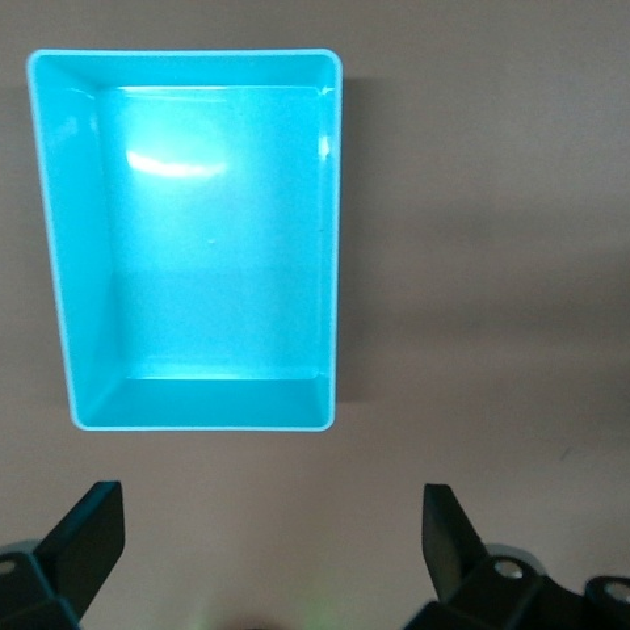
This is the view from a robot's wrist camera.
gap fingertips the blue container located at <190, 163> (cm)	41
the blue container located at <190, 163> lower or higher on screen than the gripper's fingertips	higher
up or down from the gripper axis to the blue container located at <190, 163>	up
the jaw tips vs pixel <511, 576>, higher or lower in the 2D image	higher
